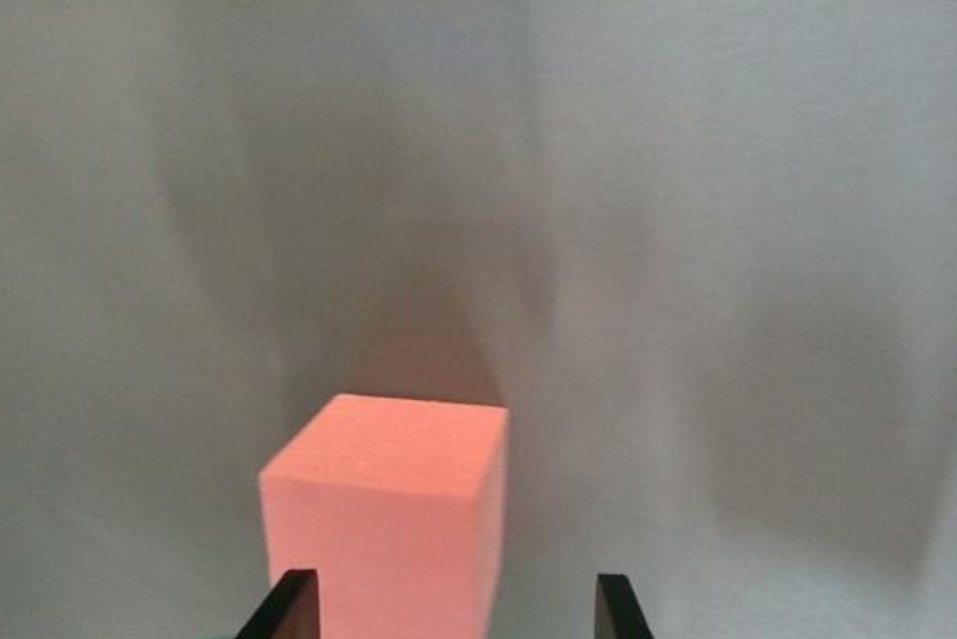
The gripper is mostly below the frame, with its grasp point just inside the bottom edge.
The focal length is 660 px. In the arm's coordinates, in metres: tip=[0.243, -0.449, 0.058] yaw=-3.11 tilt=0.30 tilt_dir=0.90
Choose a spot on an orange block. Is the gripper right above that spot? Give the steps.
Orange block: pixel (381, 497)
Where the gripper would land: (464, 601)
Error right in the picture ≈ -0.020 m
Error up in the picture ≈ 0.031 m
Picture right, in the arm's axes = (cos(yaw), sin(yaw)) = (cos(-3.11), sin(-3.11)) = (-1.000, -0.032)
Picture up, in the arm's axes = (-sin(yaw), cos(yaw)) = (0.032, -1.000)
Move = error right × picture right + error up × picture up = -0.020 × (-1.000, -0.032) + 0.031 × (0.032, -1.000) = (0.021, -0.030) m
Target = tip + move = (0.243, -0.449) + (0.021, -0.030) = (0.264, -0.479) m
Distance to move = √(0.021² + (-0.030)²) = 0.037 m
Lined up (within 0.02 m)? 0.037 ≥ 0.02, so no
